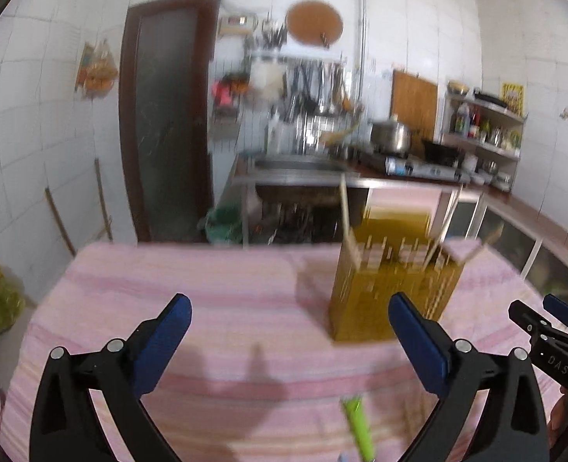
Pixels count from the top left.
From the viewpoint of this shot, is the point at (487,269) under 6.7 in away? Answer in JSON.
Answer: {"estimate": false}
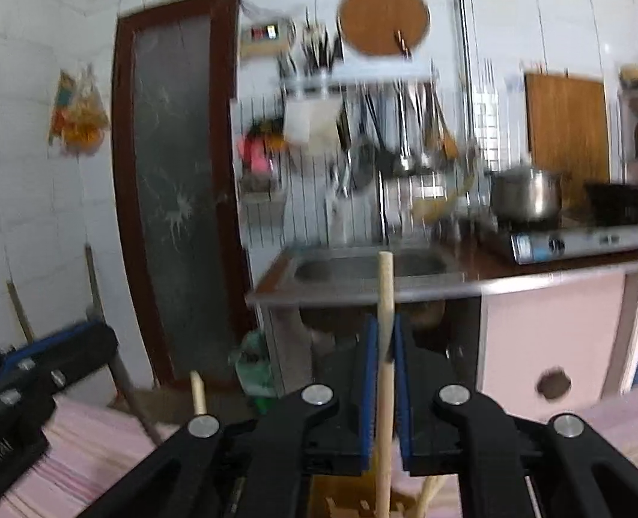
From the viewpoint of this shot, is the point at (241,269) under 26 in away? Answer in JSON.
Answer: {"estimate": false}
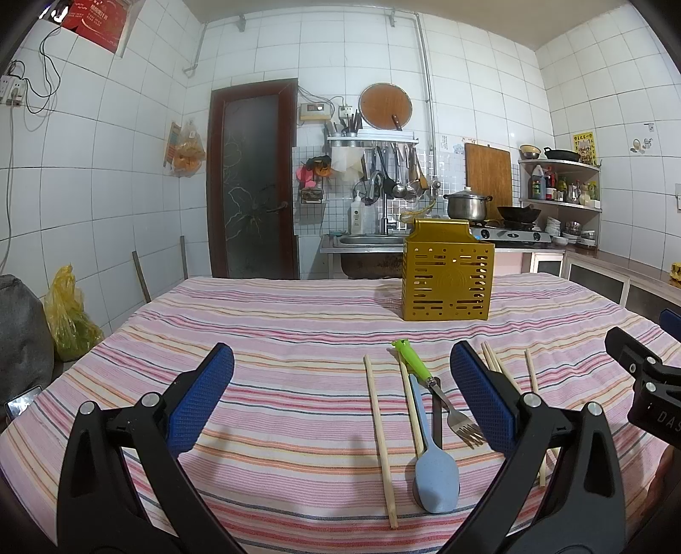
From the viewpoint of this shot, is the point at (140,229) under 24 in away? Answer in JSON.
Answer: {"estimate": false}
